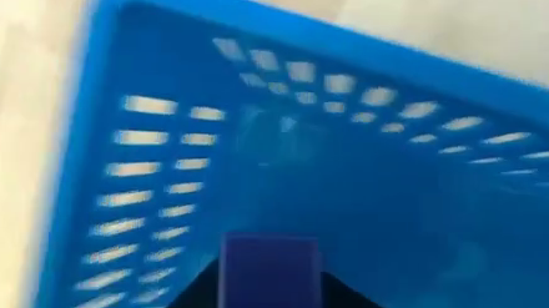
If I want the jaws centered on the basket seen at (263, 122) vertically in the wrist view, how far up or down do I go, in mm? up by 35
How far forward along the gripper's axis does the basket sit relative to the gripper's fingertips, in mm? 30
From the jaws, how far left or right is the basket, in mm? right by 3
